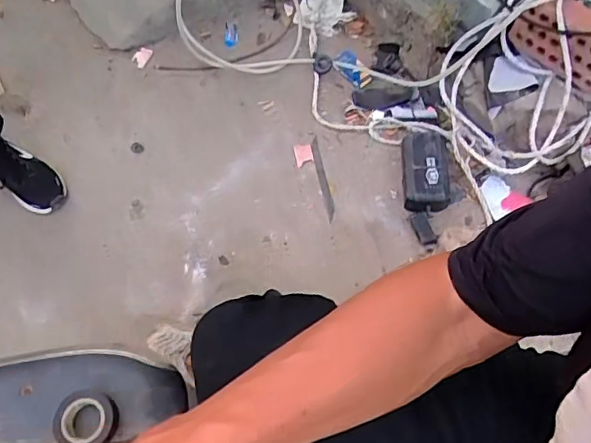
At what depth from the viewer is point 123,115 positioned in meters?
1.253

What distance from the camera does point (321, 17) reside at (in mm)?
1453

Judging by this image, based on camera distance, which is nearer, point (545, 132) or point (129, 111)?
point (545, 132)

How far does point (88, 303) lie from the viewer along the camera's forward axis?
105.9cm

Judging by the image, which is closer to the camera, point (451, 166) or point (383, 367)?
point (383, 367)

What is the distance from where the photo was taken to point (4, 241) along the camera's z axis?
1179 mm

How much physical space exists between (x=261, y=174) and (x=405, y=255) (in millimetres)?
371

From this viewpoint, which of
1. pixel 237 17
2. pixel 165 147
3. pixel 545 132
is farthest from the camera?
pixel 237 17

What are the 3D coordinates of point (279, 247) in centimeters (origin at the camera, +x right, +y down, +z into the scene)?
(-3.6, 5.7, 116.0)

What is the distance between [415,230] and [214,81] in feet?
2.000

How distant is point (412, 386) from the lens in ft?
1.222

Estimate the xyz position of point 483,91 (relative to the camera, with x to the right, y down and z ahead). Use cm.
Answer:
(42.0, -29.2, 119.6)

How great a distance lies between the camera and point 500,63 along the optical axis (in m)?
1.166

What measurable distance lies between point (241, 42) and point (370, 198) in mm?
542

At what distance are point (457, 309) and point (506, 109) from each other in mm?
905

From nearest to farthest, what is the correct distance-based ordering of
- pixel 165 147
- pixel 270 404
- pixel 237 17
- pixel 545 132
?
pixel 270 404 < pixel 545 132 < pixel 165 147 < pixel 237 17

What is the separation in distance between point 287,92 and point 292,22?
0.816 feet

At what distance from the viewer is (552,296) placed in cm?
32.0

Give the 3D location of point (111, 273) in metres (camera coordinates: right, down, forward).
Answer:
(-0.388, 0.110, 1.108)

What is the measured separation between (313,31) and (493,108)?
1.678 feet

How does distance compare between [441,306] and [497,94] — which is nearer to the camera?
[441,306]

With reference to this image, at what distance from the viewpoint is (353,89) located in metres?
1.320

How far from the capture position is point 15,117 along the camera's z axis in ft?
3.978
